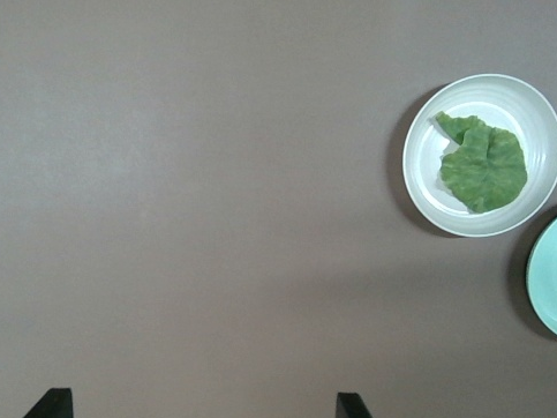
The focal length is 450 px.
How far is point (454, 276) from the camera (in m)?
0.596
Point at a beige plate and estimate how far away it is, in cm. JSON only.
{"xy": [527, 107], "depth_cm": 55.0}
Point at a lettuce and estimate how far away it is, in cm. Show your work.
Location: (484, 162)
Endpoints: (478, 118), (486, 211)
Size in the image = sqrt((486 - 478)**2 + (211 - 118)**2) = 93 px
Physical size ~ 11.8 cm
Distance from the camera = focal length * physical size / size in the image = 450 * 11.8 / 93 = 57.1 cm
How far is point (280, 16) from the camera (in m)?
0.549
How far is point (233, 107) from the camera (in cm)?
56.5
